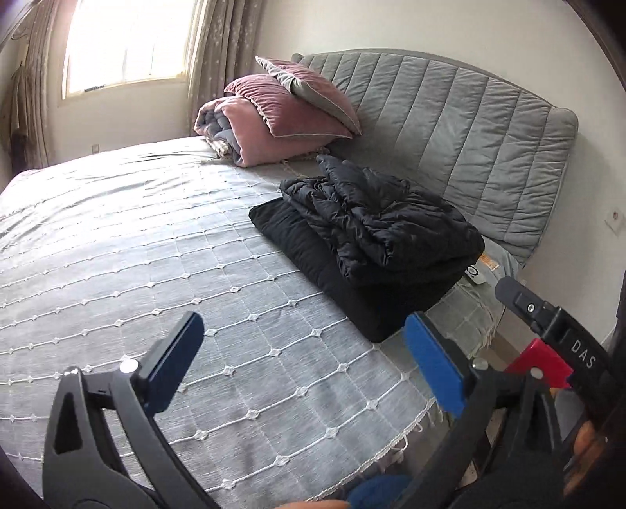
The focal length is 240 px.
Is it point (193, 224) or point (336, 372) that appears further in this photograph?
point (193, 224)

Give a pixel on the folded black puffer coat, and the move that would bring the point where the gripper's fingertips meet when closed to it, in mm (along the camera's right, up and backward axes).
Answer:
(376,223), offset (92, 68, -170)

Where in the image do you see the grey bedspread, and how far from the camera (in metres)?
(117, 243), 0.410 metres

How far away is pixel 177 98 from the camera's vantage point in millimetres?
1931

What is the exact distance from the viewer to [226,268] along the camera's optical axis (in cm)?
43.2

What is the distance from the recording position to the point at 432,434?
0.721 feet

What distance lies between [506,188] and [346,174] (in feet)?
2.005

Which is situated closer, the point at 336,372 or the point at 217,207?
the point at 336,372

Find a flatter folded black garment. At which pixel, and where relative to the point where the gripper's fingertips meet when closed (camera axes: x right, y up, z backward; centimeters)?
(305, 251), offset (0.2, 3.2, -28.4)

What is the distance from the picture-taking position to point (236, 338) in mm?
315

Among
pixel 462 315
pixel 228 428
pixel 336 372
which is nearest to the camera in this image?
pixel 228 428

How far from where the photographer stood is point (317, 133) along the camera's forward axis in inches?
34.05

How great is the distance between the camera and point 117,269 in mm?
350

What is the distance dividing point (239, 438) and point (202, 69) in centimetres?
270.8

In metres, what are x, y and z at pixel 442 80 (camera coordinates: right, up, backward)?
(0.531, 0.652, -0.640)

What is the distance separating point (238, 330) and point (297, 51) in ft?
6.540

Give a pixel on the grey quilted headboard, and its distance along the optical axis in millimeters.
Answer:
[470, 129], 618 millimeters

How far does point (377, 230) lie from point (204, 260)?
317 millimetres

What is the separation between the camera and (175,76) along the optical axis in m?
1.791

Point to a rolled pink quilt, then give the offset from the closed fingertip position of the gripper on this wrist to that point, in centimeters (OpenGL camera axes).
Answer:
(235, 129), offset (-25.9, 48.3, -66.8)

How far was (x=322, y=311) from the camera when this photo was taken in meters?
0.384

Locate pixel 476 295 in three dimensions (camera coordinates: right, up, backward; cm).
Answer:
(40.5, -10.7, -45.4)
